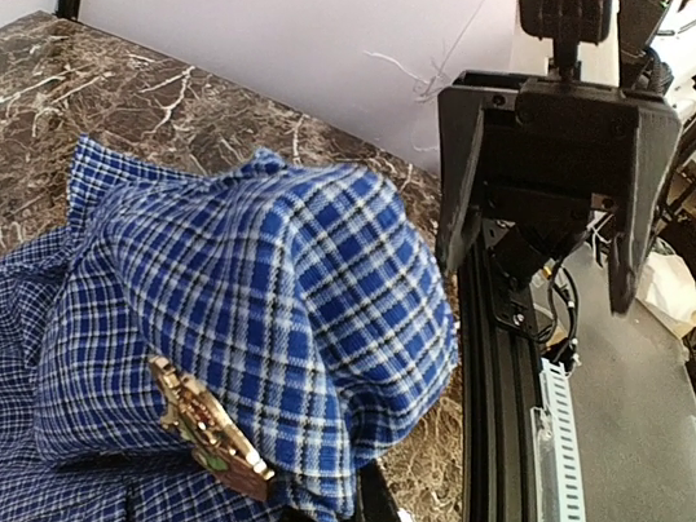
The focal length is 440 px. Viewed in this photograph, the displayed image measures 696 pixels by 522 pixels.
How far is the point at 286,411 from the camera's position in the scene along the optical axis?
7.0 cm

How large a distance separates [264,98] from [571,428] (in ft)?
1.843

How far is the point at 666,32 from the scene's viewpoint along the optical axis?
26.9 centimetres

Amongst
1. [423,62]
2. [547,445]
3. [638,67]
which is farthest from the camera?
[423,62]

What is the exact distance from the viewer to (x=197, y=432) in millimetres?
77

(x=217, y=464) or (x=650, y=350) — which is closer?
(x=217, y=464)

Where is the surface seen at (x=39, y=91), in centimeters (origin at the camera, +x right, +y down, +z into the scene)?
(-35.0, -19.1, 39.3)

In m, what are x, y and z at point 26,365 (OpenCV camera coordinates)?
(-0.191, 0.065, 0.212)

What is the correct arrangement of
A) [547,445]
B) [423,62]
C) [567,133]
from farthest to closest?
[423,62], [547,445], [567,133]

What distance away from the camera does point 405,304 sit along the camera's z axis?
0.251 ft

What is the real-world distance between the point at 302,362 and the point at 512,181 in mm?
158

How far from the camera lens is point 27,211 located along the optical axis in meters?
0.303

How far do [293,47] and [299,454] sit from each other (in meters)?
0.616

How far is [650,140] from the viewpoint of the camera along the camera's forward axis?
13.4 cm

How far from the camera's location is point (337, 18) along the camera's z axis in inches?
21.49

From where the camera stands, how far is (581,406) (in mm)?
448

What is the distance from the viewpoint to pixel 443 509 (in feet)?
1.004

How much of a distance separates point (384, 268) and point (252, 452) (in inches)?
1.55

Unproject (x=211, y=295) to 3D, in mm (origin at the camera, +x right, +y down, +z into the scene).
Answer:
(-25, 6, 78)

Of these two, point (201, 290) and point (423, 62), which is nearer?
point (201, 290)

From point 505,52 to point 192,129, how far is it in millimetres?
428

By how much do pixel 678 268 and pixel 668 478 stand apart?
16.70 inches

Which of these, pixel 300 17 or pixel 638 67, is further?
pixel 300 17
